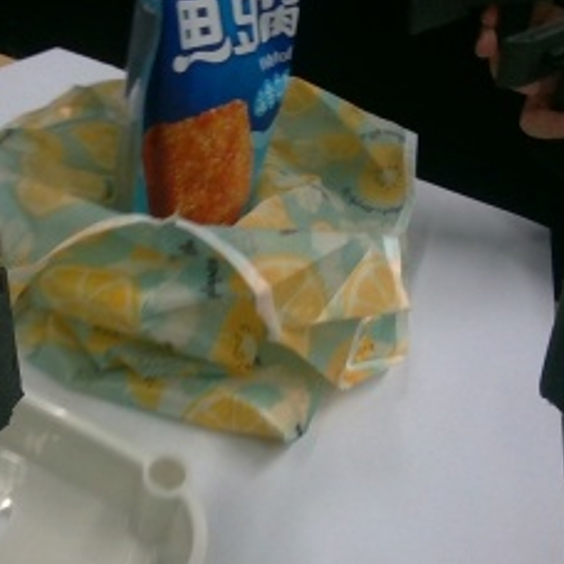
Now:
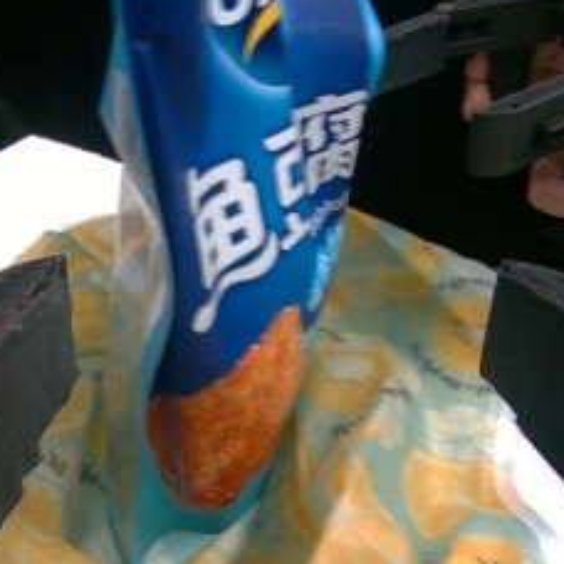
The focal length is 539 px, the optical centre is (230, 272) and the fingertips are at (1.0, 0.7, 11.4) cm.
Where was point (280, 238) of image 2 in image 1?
[233, 45]
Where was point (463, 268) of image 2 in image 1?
[380, 124]
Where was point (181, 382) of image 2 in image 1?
[165, 109]
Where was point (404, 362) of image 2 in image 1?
[335, 197]
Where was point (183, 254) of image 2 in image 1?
[170, 20]
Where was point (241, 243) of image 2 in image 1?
[206, 36]
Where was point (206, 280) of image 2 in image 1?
[182, 45]
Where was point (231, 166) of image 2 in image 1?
out of view
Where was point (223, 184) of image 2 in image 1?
out of view
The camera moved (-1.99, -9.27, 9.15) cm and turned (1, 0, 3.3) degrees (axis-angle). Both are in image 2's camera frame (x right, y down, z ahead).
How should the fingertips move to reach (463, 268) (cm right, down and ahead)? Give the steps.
In image 1: (380, 124)
Lens distortion: small
With the camera's turn undone = (380, 124) rotated by (-1, 0, -3.3) degrees = (371, 126)
Shift in y = 126 - 268 = -142 px
Pixels from centre = 126 - 272 = -146 px
Depth = (focal length · move down - pixels from centre · move ahead) / shift = (539 · (-9.27) - (-146) · 9.15) / (-142) = (-4996.53 - (-1335.9)) / (-142) = -3660.63 / (-142) = 25.8 cm
Right of the camera = (x - centre x) · depth / focal length = (463 - 230) · 25.8 / 539 = 11.2 cm
Down from the camera = (y - centre y) · depth / focal length = (268 - 272) · 25.8 / 539 = -0.2 cm
From the fingertips = (right, down, depth) - fingertips = (11.2, -0.2, 25.8) - (1.0, 0.7, 11.4) = (10.2, -0.9, 14.4) cm
Is that point where the fingertips would close? no
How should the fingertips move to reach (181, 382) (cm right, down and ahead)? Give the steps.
In image 1: (165, 109)
Lens distortion: small
With the camera's turn undone = (165, 109) rotated by (-1, 0, -3.3) degrees = (156, 123)
Shift in y = 123 - 382 = -259 px
Pixels from centre = 123 - 272 = -149 px
Depth = (focal length · move down - pixels from centre · move ahead) / shift = (539 · (-9.27) - (-149) · 9.15) / (-259) = (-4996.53 - (-1363.35)) / (-259) = -3633.18 / (-259) = 14.0 cm
Right of the camera = (x - centre x) · depth / focal length = (181 - 230) · 14.0 / 539 = -1.3 cm
Down from the camera = (y - centre y) · depth / focal length = (382 - 272) · 14.0 / 539 = 2.9 cm
From the fingertips = (right, down, depth) - fingertips = (-1.3, 2.9, 14.0) - (1.0, 0.7, 11.4) = (-2.3, 2.2, 2.6) cm
Is that point where the fingertips would close? no
